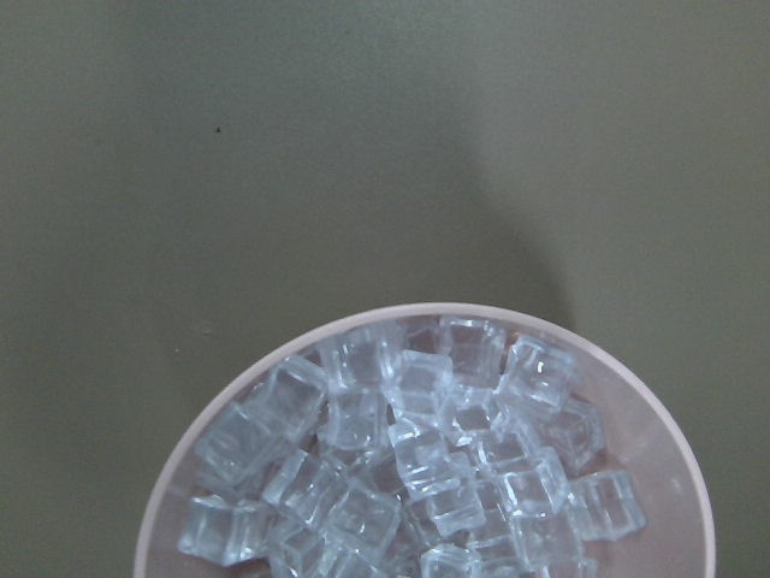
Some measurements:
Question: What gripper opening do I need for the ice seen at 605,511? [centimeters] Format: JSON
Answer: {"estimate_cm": 2.7}

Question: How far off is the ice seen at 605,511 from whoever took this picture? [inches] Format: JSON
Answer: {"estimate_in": 8.8}

